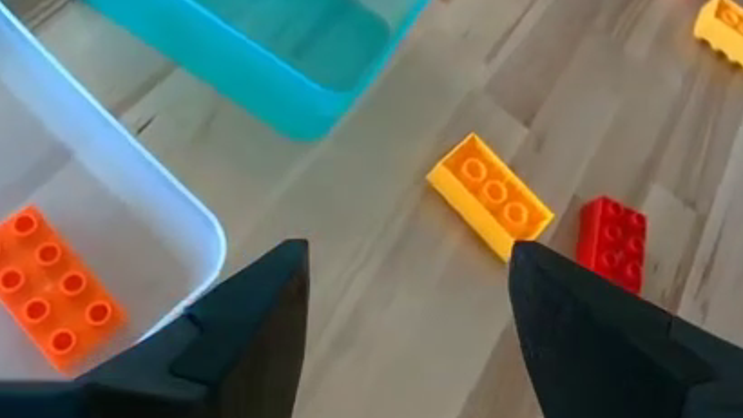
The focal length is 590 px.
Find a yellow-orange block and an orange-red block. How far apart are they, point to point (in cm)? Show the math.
Yellow-orange block: pixel (473, 180), depth ≈ 31.9 cm
Orange-red block: pixel (55, 297), depth ≈ 23.3 cm
Offset in the image plane ≈ 18.8 cm
Depth offset = 31.9 - 23.3 = 8.6 cm
Straight-line distance = √(offset in the image plane² + depth offset²) = √(18.8² + 8.6²) = 20.7 cm
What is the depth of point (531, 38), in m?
0.40
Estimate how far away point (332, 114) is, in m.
0.28
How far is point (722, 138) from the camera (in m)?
0.42
